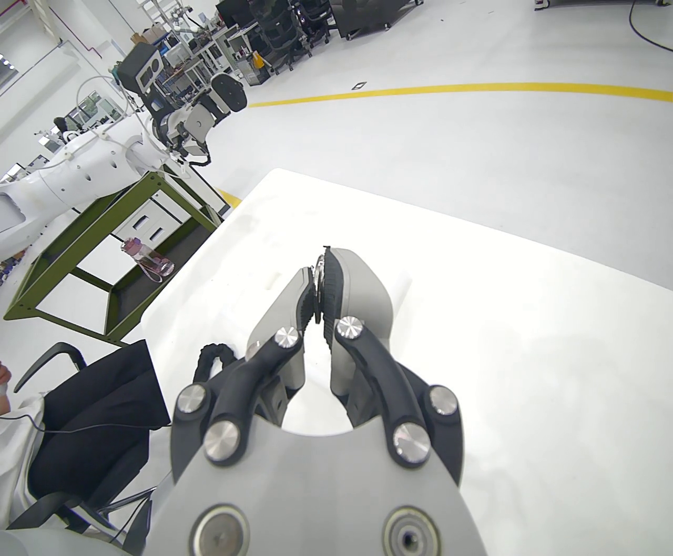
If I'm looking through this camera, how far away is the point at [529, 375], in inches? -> 10.2 inches
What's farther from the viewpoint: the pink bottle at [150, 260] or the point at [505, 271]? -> the pink bottle at [150, 260]
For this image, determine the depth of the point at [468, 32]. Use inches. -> 77.3 inches
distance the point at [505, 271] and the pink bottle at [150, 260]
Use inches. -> 49.1 inches
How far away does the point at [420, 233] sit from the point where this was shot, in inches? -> 16.4 inches
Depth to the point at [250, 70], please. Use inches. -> 137.6 inches
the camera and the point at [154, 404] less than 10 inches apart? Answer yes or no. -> no
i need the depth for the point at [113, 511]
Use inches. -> 27.9 inches
